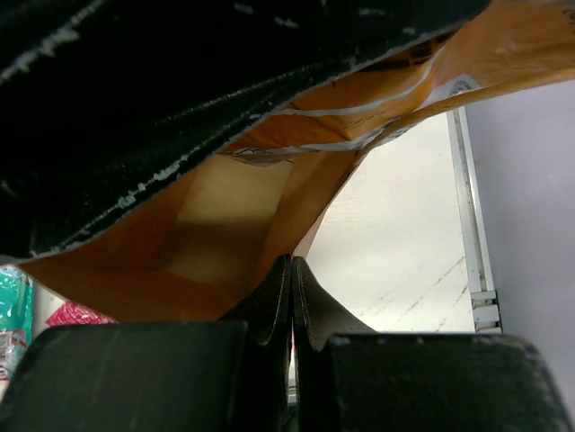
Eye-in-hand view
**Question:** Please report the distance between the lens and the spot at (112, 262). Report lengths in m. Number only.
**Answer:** 0.255

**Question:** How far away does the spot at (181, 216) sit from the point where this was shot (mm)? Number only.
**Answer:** 382

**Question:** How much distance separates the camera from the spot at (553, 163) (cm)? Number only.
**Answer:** 39.2

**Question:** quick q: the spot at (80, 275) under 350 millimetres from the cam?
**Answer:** Yes

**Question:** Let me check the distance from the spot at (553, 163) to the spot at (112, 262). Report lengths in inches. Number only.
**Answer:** 17.9

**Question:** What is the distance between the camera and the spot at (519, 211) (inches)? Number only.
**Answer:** 17.6

